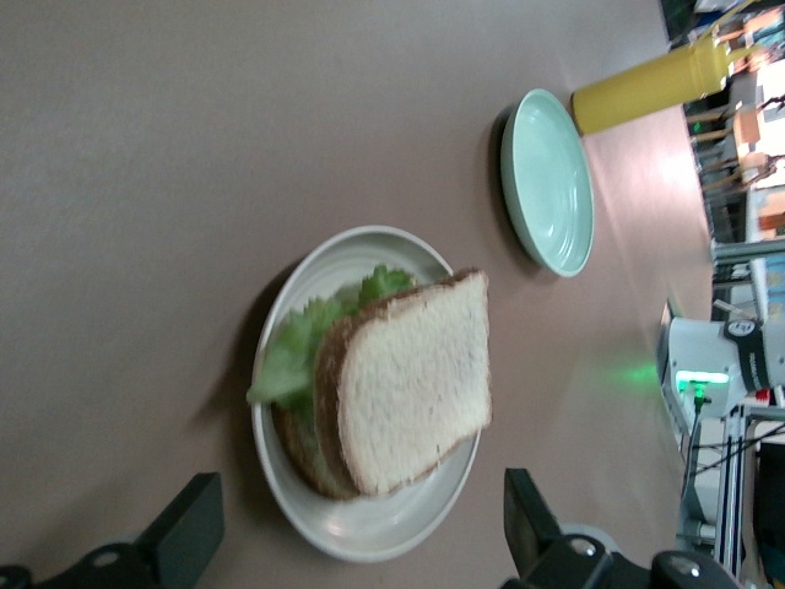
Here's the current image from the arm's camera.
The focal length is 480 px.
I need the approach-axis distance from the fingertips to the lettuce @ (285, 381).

Looks like 6.9 cm.

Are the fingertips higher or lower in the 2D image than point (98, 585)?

The fingertips are higher in the 2D image.

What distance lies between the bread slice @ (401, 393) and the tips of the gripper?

That's about 9.5 cm.

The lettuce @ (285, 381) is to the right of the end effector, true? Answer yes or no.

no

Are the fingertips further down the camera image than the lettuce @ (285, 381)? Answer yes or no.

Yes.

